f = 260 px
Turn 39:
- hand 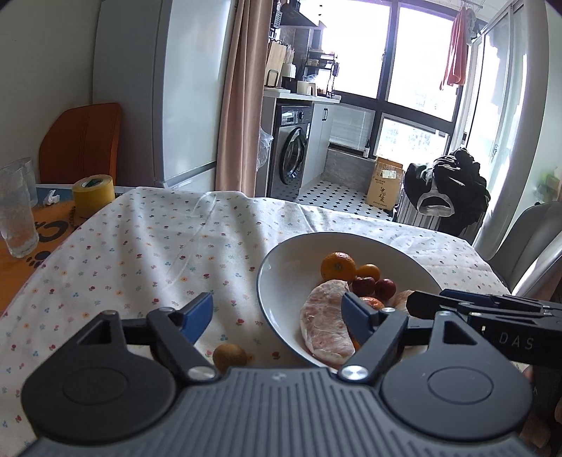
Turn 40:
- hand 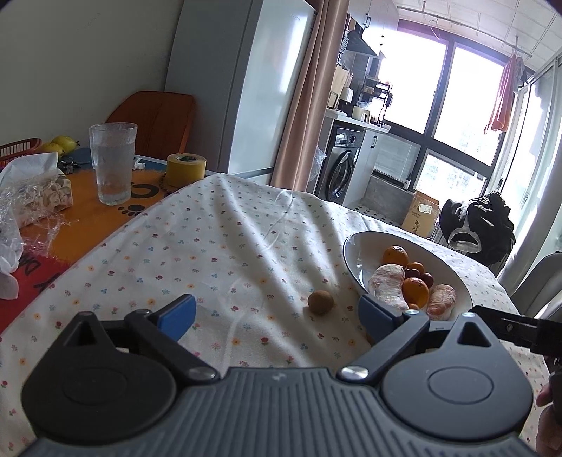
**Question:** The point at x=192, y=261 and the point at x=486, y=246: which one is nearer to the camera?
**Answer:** The point at x=192, y=261.

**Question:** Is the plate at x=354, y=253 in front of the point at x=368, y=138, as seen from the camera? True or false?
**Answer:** True.

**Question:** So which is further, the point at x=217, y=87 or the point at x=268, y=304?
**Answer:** The point at x=217, y=87.

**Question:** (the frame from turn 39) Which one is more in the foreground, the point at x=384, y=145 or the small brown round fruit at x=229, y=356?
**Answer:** The small brown round fruit at x=229, y=356.

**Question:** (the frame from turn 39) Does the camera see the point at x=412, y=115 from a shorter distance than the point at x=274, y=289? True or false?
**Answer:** False.

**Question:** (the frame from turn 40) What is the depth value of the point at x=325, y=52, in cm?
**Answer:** 103.1 centimetres.

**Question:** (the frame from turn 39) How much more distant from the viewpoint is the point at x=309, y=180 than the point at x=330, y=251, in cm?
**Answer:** 212.2 centimetres.

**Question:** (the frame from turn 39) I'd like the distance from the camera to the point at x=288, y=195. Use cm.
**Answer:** 203.0 centimetres.

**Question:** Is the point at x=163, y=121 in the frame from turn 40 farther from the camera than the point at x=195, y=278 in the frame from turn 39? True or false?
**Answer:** True.

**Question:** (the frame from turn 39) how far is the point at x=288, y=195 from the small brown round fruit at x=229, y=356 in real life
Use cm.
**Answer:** 189.1 centimetres.

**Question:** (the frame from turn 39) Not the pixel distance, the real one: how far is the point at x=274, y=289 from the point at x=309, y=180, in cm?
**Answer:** 228.2 centimetres.

